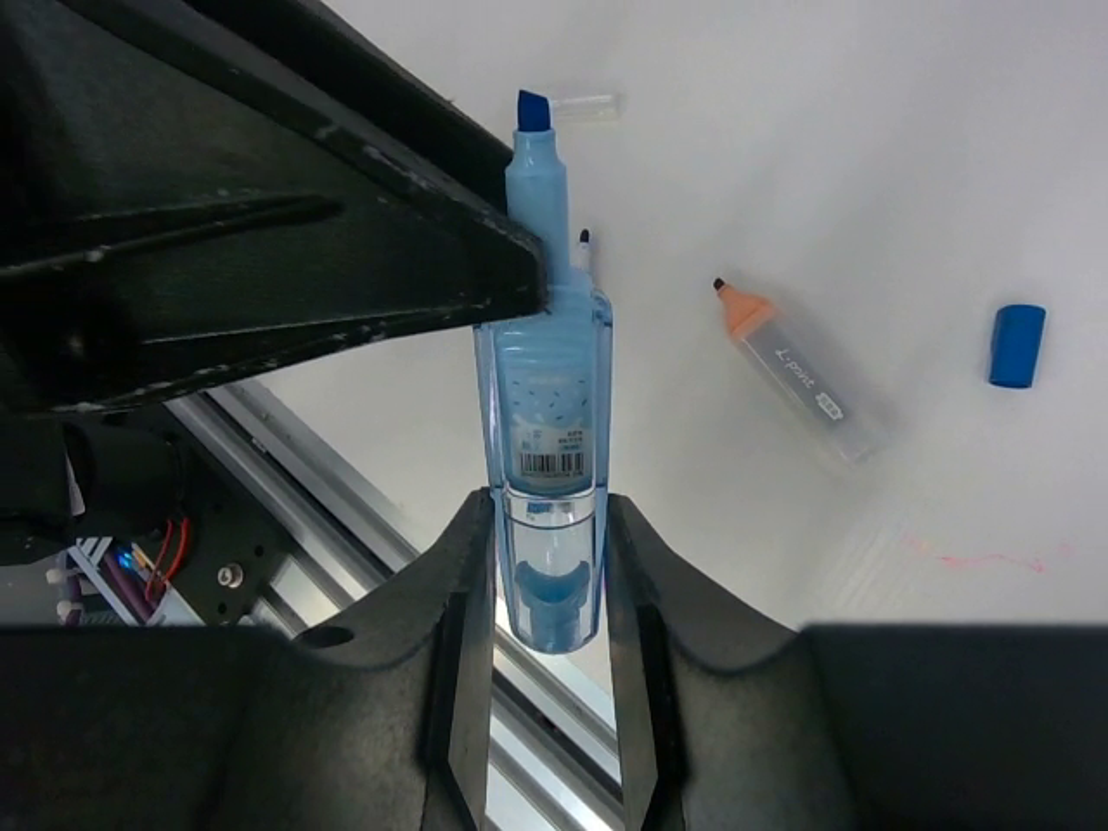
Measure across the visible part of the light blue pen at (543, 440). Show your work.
True size ≈ 11.3 cm
Edges: (543, 97), (543, 653)
Apparent size = 653 − 97 = 556 px
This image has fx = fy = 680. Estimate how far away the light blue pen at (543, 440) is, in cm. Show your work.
Depth = focal length × true size ÷ apparent size = 680 × 11.3 ÷ 556 = 13.8 cm
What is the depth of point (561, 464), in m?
0.13
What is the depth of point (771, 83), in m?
0.32
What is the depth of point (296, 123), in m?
0.09
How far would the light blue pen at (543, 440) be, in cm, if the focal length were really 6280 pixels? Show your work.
Depth = focal length × true size ÷ apparent size = 6280 × 11.3 ÷ 556 = 127.6 cm
